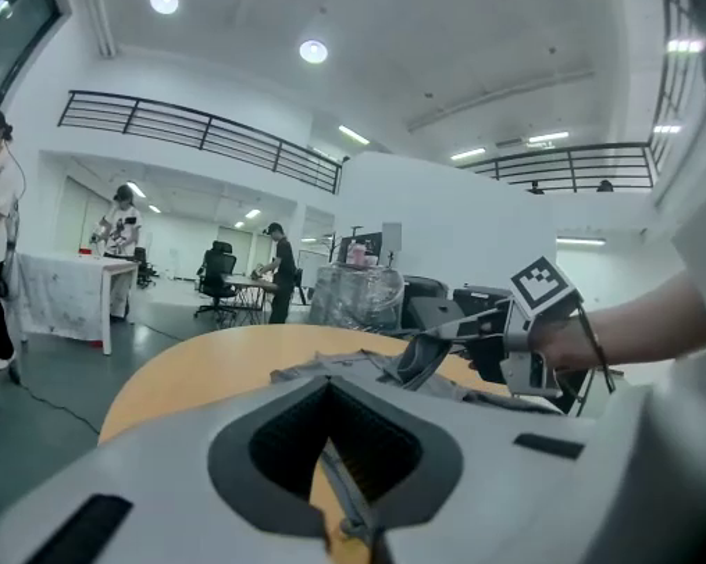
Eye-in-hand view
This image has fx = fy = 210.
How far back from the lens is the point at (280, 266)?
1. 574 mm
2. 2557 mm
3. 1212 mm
2
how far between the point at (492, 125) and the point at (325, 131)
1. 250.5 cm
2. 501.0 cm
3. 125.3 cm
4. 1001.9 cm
2
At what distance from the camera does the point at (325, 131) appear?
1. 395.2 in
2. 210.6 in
2
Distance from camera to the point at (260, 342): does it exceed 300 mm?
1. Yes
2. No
1
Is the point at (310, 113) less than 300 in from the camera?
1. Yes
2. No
1
